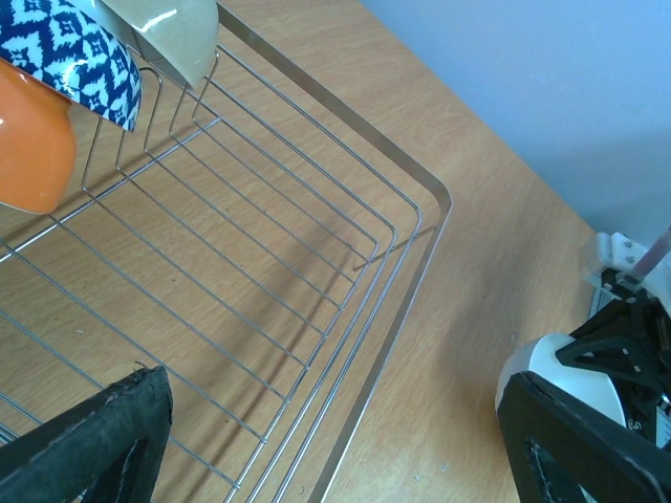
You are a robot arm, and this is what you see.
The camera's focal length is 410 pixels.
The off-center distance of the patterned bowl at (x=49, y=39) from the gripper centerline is 14.0 centimetres to the left.
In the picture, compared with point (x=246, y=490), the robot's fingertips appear higher.
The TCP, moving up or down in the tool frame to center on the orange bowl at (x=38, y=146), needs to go 2.9 centimetres up.
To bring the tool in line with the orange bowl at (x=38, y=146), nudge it left.
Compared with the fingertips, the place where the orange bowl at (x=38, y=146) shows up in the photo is higher.
